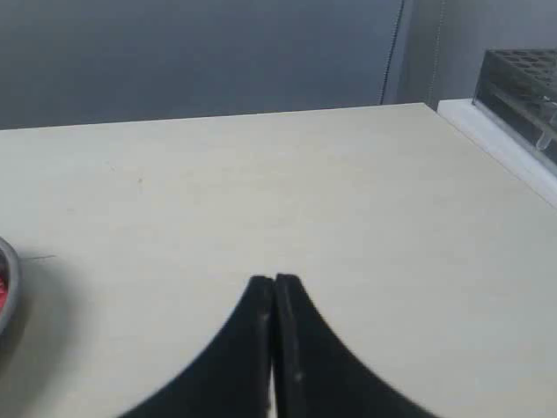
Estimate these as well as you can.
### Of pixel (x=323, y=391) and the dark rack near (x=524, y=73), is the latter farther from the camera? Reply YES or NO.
YES

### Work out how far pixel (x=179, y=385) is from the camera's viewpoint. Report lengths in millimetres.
It's about 69 millimetres away.

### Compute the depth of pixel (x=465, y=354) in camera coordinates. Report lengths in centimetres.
Pixel (x=465, y=354) sits about 32.3 centimetres away.

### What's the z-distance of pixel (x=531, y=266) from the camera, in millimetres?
I'd say 399 millimetres.

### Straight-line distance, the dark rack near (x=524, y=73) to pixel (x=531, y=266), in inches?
Close to 11.2 inches.

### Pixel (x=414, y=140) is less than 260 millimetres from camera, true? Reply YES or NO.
NO

